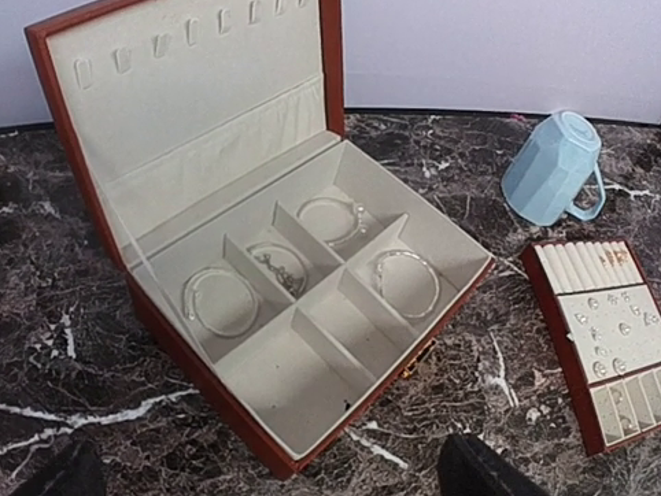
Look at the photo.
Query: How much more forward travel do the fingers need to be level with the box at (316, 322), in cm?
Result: Something like 20.6cm.
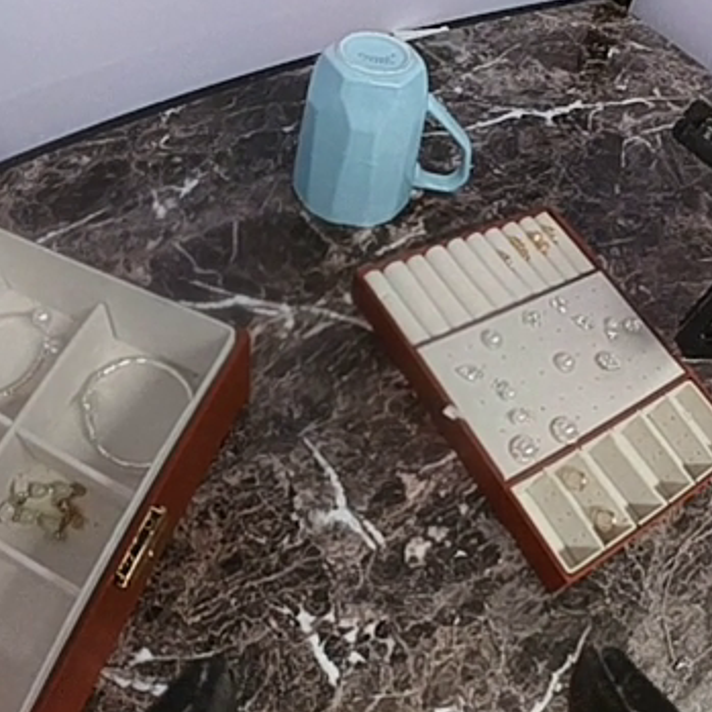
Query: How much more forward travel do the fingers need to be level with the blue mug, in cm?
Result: Something like 34.6cm.
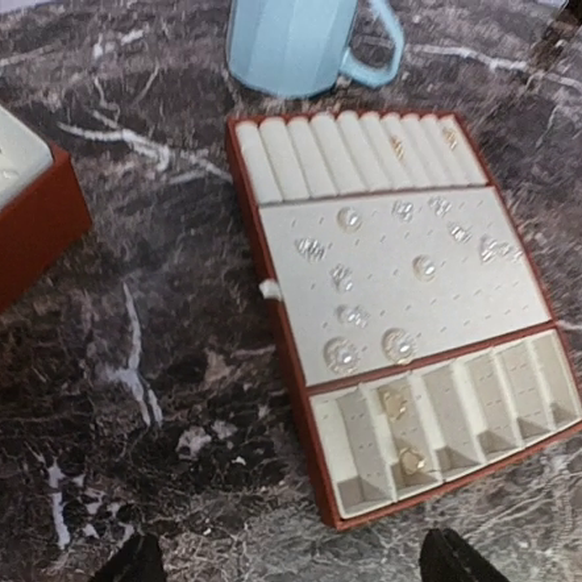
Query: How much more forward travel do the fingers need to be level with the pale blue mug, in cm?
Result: Something like 21.9cm.
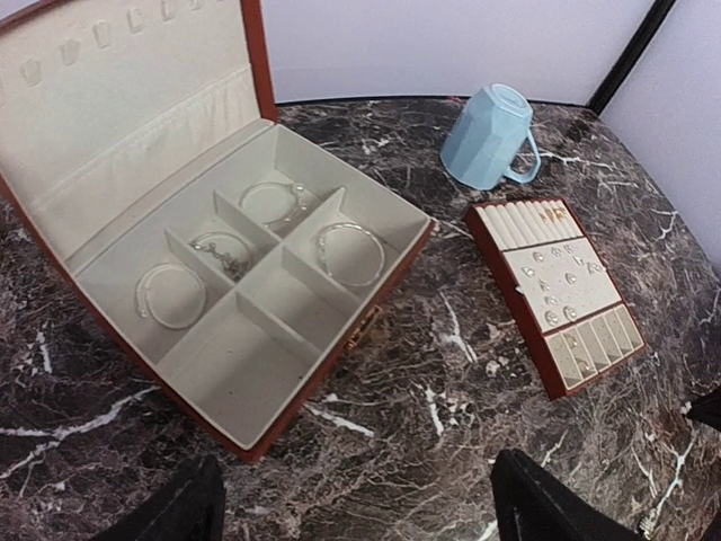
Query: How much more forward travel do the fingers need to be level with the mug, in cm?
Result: Something like 33.8cm.
